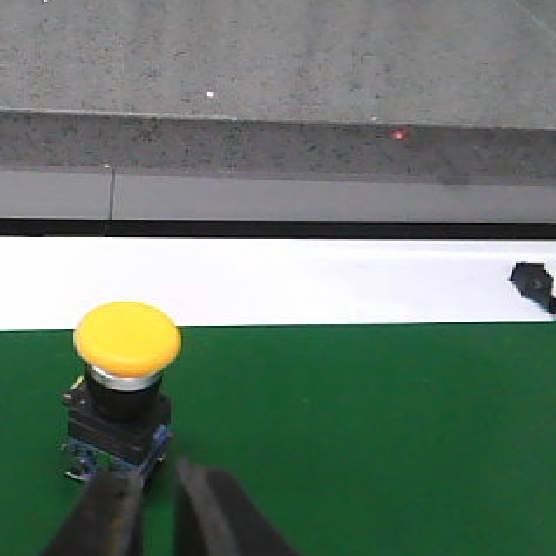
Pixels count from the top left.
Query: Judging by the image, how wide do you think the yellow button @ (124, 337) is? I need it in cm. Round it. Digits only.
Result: 4
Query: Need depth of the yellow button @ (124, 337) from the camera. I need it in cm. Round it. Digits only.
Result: 31
